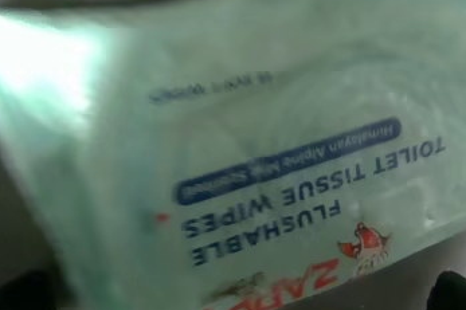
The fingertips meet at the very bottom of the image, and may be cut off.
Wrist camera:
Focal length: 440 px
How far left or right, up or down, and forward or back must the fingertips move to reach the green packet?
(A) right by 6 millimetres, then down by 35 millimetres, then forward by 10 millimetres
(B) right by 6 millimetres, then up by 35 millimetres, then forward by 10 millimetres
B
